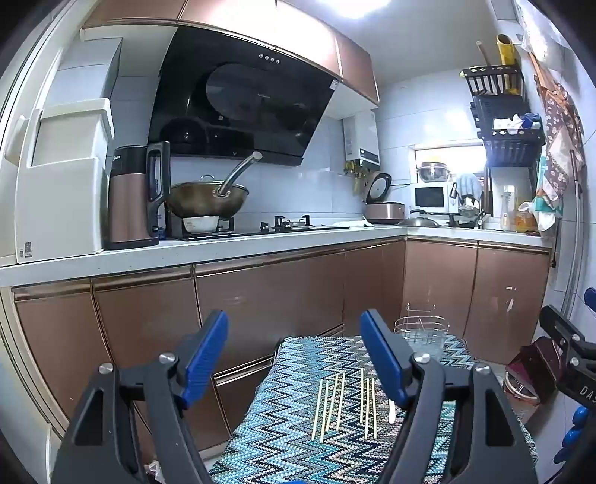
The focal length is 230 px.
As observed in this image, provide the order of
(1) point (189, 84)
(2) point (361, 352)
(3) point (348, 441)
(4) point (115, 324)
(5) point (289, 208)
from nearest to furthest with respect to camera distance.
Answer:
(3) point (348, 441) → (4) point (115, 324) → (2) point (361, 352) → (1) point (189, 84) → (5) point (289, 208)

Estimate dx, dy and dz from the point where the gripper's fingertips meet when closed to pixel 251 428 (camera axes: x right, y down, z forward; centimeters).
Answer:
(-8.5, 31.2, 21.0)

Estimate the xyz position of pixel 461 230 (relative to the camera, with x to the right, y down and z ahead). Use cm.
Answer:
(86.6, -10.7, 95.8)

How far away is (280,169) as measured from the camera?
1.312 m

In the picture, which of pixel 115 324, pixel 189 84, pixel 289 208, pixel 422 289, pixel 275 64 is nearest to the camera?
pixel 115 324

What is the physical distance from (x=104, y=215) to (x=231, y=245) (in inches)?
14.44

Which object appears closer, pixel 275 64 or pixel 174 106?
pixel 174 106

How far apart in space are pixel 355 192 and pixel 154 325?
1698 millimetres

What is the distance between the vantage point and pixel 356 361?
0.563 metres

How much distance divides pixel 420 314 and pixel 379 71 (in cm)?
195.7

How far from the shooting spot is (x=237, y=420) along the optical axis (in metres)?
0.600

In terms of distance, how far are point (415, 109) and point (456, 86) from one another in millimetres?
466

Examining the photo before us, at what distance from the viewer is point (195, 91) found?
68.8 cm

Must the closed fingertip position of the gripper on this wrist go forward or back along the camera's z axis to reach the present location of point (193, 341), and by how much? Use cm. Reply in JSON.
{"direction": "back", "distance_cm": 3.9}

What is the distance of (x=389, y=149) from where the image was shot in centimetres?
175.4

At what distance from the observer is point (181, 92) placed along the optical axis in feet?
2.165

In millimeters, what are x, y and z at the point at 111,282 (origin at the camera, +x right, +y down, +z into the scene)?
(-398, 68, 375)

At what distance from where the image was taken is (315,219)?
1.527 m

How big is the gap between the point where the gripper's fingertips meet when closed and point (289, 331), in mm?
634

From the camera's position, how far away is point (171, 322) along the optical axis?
47.2 centimetres

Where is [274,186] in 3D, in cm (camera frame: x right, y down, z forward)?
(-12.0, -37.7, 129.8)

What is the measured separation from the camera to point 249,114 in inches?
33.26

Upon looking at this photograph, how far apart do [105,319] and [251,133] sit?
3.248 ft

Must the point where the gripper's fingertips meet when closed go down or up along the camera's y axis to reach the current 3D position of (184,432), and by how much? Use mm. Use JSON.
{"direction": "down", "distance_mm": 21}

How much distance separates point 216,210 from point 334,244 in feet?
1.404

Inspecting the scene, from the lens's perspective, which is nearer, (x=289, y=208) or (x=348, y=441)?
(x=348, y=441)

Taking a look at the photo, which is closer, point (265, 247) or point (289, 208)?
point (265, 247)
